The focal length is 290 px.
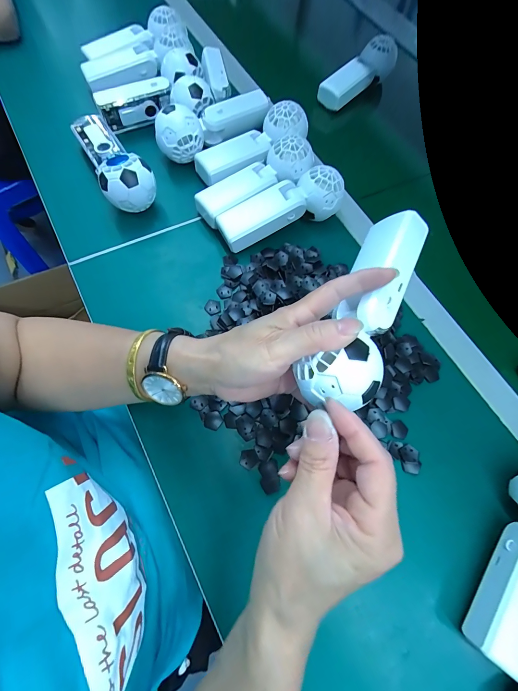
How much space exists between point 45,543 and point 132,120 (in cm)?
51.8

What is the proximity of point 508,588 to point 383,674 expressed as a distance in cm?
12.3

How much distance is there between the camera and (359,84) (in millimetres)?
500

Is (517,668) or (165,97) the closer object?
(517,668)

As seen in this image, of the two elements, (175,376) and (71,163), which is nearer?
(175,376)

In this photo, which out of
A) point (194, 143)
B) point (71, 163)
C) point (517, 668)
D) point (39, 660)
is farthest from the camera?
point (71, 163)

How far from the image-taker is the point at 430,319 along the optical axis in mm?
361

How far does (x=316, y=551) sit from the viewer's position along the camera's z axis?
14.4 cm

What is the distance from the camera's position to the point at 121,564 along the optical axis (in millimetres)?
198

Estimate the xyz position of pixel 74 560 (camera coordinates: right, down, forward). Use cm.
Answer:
(-11.1, 12.9, 17.3)

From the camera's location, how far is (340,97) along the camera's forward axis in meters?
0.484

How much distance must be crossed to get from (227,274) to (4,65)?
63.1 centimetres

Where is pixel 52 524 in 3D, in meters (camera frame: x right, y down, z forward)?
(-0.117, 0.102, 0.163)

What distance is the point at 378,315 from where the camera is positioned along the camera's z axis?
0.211 meters

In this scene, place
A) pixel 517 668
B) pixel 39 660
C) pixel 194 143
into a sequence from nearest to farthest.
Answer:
pixel 39 660 < pixel 517 668 < pixel 194 143

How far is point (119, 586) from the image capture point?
190 mm

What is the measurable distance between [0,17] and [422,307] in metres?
0.781

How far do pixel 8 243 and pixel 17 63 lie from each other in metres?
0.621

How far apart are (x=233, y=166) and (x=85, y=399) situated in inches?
13.57

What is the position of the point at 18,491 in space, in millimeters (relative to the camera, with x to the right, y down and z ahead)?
(-129, 78, 153)

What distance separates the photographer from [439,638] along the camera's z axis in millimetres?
247

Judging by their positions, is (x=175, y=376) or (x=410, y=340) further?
(x=410, y=340)

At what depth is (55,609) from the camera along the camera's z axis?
15.3 centimetres
